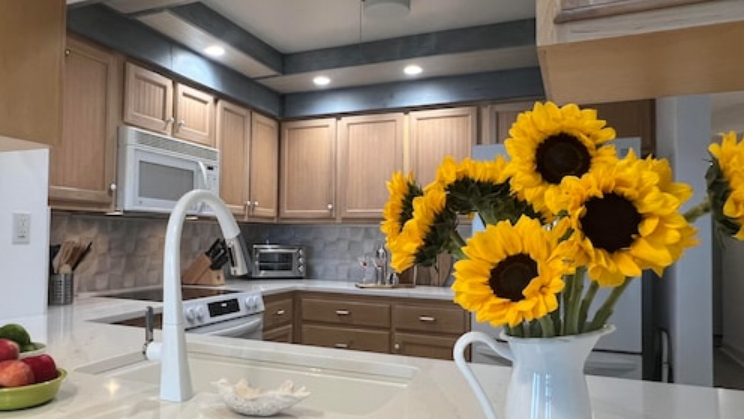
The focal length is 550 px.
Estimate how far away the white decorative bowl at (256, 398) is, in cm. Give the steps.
Edge pixels: (217, 392), (309, 394)
Actual size ≈ 16.2 cm
Apparent size = √((309 − 217)² + (394 − 392)²) = 92 px
Depth = focal length × actual size ÷ apparent size = 550 × 16.2 ÷ 92 = 96.8 cm
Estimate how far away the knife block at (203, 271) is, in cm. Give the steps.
Edge pixels: (181, 275), (224, 275)
Actual size ≈ 27.1 cm
Apparent size = 224 − 181 = 43 px
Depth = focal length × actual size ÷ apparent size = 550 × 27.1 ÷ 43 = 346.6 cm
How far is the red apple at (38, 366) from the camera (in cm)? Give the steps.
Edge pixels: (35, 354), (47, 381)
Actual size ≈ 5.7 cm
Apparent size = √((47 − 35)² + (381 − 354)²) = 30 px
Depth = focal length × actual size ÷ apparent size = 550 × 5.7 ÷ 30 = 104.5 cm
